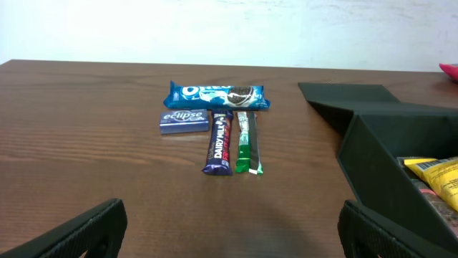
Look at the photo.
The side of the gripper that the yellow packet at 436,171 is on is the right.
The blue Oreo pack at 231,97 lies roughly 13 inches from the fingertips.
